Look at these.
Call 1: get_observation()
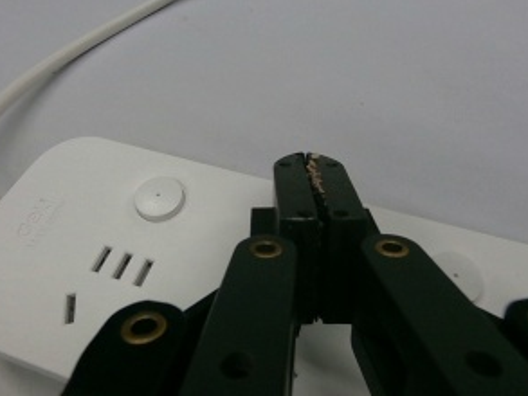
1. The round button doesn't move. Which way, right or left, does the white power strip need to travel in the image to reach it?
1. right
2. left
1.
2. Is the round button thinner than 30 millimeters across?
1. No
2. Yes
2.
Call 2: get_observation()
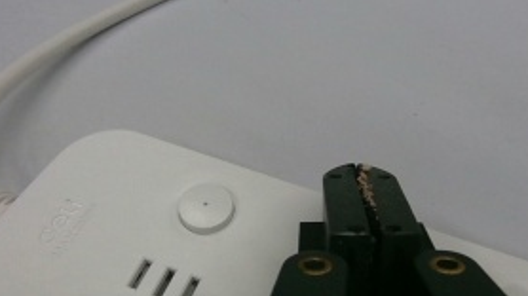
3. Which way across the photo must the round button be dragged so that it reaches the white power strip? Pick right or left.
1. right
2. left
2.
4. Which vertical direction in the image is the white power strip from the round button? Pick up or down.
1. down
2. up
1.
